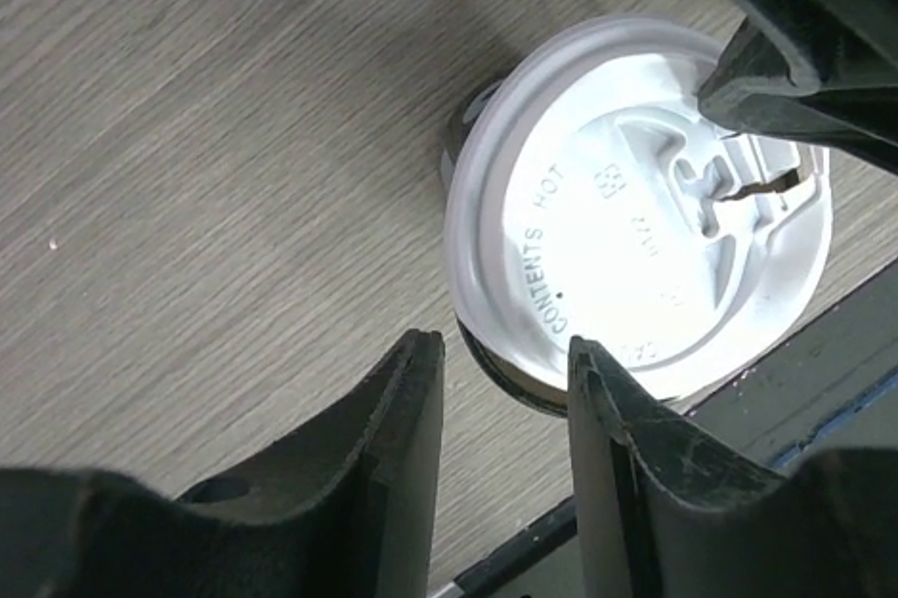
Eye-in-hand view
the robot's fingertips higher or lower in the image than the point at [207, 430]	higher
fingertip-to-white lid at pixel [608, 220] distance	4 centimeters
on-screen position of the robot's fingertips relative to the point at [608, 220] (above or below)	below
